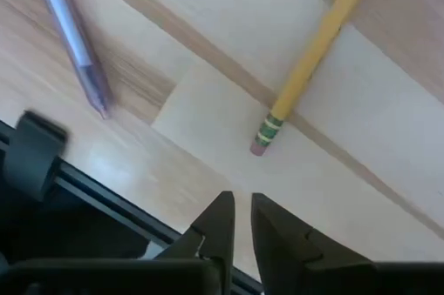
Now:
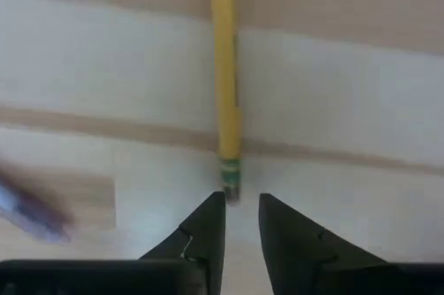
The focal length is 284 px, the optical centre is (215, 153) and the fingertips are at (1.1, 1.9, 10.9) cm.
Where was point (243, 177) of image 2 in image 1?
[277, 136]
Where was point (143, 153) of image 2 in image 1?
[212, 78]
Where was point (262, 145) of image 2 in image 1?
[303, 121]
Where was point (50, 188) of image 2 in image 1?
[118, 65]
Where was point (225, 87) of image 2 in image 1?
[309, 61]
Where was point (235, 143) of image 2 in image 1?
[286, 109]
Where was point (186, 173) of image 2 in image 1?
[235, 112]
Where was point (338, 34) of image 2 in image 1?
[409, 68]
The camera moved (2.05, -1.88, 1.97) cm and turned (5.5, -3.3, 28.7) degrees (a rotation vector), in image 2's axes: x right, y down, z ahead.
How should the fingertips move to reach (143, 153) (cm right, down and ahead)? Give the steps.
Match in image 1: (212, 78)
Lens distortion: small
With the camera's turn undone = (212, 78) rotated by (-5.5, 3.3, -28.7) degrees = (199, 112)
Disparity in x = 199 - 143 = 56 px
Pixels from centre = 199 - 215 = -16 px
Depth = (focal length × move right - pixels from centre × move ahead) / disparity = (284 × 2.05 - (-16) × 1.97) / 56 = (582.2 - (-31.52)) / 56 = 613.72 / 56 = 11.0 cm
Right of the camera = (x - centre x) × depth / focal length = (143 - 215) × 11.0 / 284 = -2.8 cm
Down from the camera = (y - centre y) × depth / focal length = (153 - 153) × 11.0 / 284 = 0.0 cm
From the fingertips = (right, down, depth) - fingertips = (-2.8, 0.0, 11.0) - (1.1, 1.9, 10.9) = (-3.9, -1.9, 0.1) cm
Would closing now pinch that exact spot? maybe
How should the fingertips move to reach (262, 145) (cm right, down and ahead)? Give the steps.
Match in image 1: (303, 121)
Lens distortion: small
With the camera's turn undone = (303, 121) rotated by (-5.5, 3.3, -28.7) degrees = (299, 105)
Disparity in y = 105 - 145 = -40 px
Pixels from centre = 105 - 153 = -48 px
Depth = (focal length × move down - pixels from centre × move ahead) / disparity = (284 × (-1.88) - (-48) × 1.97) / (-40) = (-533.92 - (-94.56)) / (-40) = -439.36 / (-40) = 11.0 cm
Right of the camera = (x - centre x) × depth / focal length = (262 - 215) × 11.0 / 284 = 1.8 cm
Down from the camera = (y - centre y) × depth / focal length = (145 - 153) × 11.0 / 284 = -0.3 cm
From the fingertips = (right, down, depth) - fingertips = (1.8, -0.3, 11.0) - (1.1, 1.9, 10.9) = (0.7, -2.2, 0.1) cm
Would closing now pinch that exact spot? no
